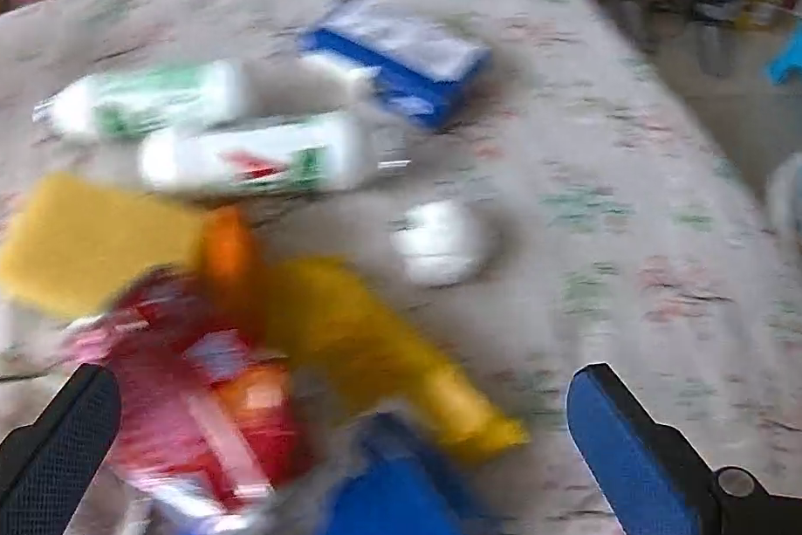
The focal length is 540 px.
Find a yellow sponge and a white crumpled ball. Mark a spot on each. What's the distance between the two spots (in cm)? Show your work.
Yellow sponge: pixel (85, 238), depth ≈ 19.8 cm
White crumpled ball: pixel (439, 238), depth ≈ 21.9 cm
Gap in the image plane ≈ 14.3 cm
Depth gap = 21.9 - 19.8 = 2.1 cm
Total distance = sqrt(gap in the image plane^2 + depth gap^2) = sqrt(14.3^2 + 2.1^2) = 14.5 cm
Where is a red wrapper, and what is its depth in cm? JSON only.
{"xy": [199, 413], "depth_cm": 13.5}
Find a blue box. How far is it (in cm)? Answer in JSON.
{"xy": [400, 59], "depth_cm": 27.4}
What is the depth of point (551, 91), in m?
0.300
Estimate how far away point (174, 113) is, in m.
0.246
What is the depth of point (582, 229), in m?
0.245
